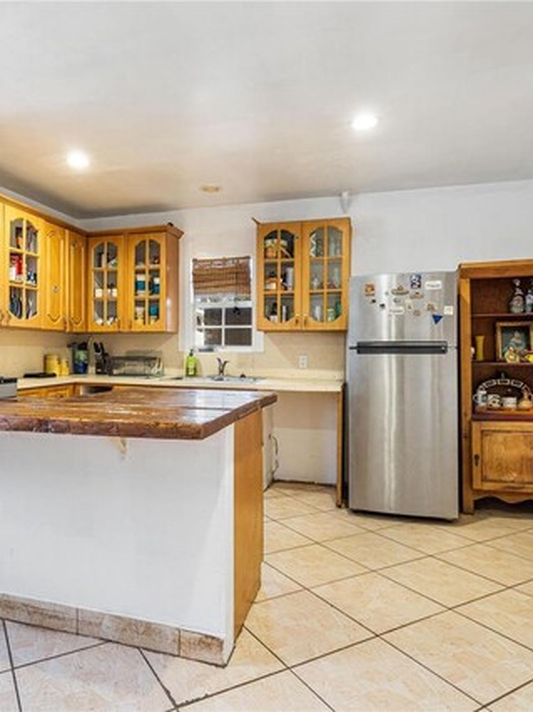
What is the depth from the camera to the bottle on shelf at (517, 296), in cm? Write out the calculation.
Opposite edges: (516, 278), (516, 314)
Physical span across the line of sight ≈ 26.8 cm
Span in the image = 314 - 278 = 36 px
Focal length ≈ 500 px
Depth = focal length * physical span / span in the image = 500 * 26.8 / 36 = 372.2 cm
